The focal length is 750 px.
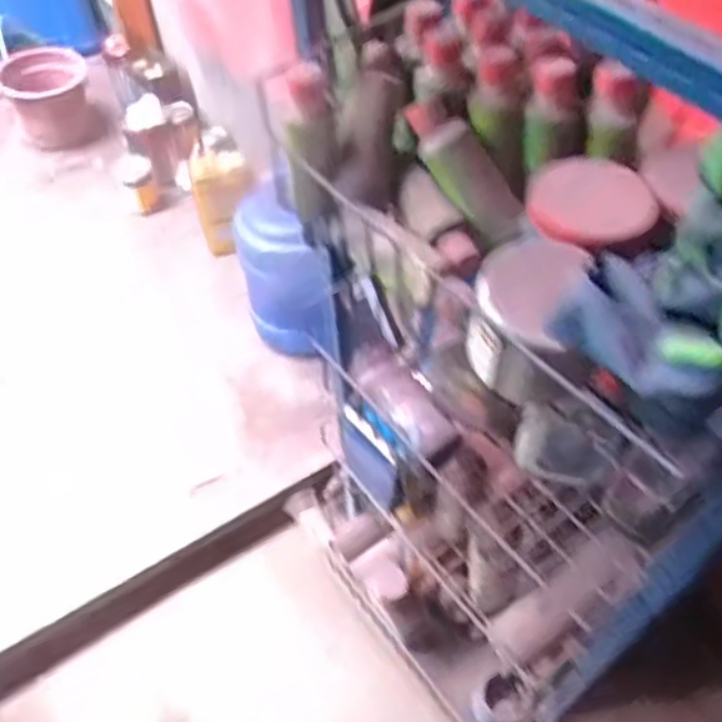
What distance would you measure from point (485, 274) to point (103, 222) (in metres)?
1.808

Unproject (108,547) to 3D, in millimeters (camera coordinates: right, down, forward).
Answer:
(-559, 413, 1664)

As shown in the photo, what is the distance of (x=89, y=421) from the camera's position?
182.6 centimetres

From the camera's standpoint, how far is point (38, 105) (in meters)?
2.285

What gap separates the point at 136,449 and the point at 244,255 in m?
0.530

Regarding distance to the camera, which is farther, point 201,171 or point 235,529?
point 201,171

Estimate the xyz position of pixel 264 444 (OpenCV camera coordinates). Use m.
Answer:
(-0.219, 0.188, 1.704)

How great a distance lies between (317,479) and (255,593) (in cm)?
24.7

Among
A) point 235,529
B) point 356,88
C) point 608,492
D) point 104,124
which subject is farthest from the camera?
point 104,124

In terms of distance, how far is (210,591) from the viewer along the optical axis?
144.5cm

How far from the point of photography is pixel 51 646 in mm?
1413

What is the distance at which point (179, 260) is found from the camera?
2069mm

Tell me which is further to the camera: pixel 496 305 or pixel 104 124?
pixel 104 124

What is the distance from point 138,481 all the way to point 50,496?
19.5 centimetres

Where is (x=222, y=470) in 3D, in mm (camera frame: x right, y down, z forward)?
(-314, 249, 1714)

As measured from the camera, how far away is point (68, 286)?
6.705 ft

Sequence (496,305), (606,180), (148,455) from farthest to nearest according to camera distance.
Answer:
(148,455) > (606,180) > (496,305)

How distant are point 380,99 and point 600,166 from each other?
20.9cm

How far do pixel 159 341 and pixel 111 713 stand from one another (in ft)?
2.976

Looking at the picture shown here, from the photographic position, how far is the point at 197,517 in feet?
5.500

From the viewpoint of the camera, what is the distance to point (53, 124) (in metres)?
2.300

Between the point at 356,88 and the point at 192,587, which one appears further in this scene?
the point at 192,587

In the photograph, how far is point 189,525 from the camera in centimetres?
167.0
